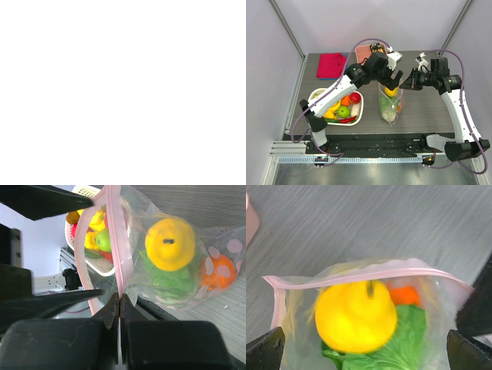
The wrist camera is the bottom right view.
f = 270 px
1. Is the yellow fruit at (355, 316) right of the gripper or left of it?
left
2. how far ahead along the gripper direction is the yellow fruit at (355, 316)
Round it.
5 centimeters
